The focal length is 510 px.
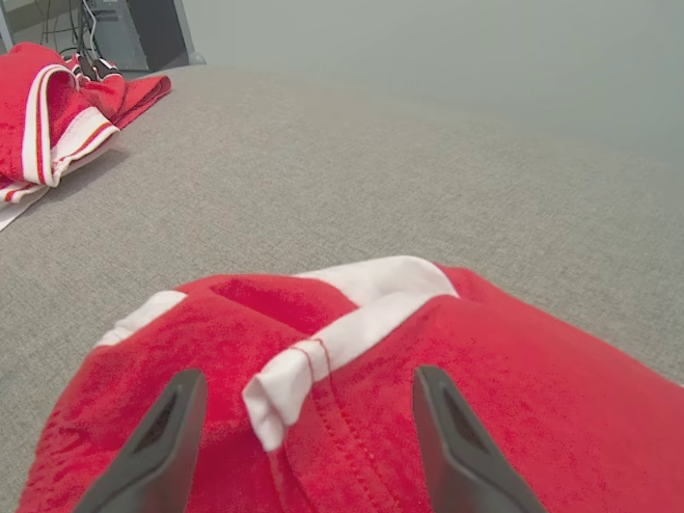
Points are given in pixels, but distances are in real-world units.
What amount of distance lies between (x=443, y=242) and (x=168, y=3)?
1.719 metres

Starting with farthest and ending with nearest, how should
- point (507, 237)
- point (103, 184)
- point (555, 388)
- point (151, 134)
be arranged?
point (151, 134)
point (103, 184)
point (507, 237)
point (555, 388)

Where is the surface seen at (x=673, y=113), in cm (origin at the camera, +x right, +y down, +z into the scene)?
(32.5, -13.9, 55.0)

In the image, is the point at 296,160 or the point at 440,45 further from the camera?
the point at 440,45

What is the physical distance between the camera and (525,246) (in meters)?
0.241

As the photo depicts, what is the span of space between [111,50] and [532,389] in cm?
176.2

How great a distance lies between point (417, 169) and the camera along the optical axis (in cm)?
31.1

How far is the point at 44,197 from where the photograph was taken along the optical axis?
0.328 metres

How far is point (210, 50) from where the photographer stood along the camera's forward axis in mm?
932

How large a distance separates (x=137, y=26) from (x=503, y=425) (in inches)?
67.76

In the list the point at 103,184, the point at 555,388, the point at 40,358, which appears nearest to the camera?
the point at 555,388

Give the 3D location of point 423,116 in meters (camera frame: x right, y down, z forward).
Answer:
(0.056, -0.095, 0.380)

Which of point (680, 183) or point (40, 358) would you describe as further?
point (680, 183)

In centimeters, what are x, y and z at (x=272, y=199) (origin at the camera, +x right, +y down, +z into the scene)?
(-4.0, -3.2, 29.5)

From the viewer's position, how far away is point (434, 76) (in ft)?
2.285

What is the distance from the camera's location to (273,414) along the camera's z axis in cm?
11.1

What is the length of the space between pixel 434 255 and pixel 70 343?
170 millimetres

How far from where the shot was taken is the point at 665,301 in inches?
8.17

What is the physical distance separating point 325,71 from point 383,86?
0.104m

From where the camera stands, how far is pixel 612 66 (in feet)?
1.849

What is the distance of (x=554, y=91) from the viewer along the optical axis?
612 mm

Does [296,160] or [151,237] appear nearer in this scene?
[151,237]

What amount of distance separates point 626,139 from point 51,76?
549 millimetres
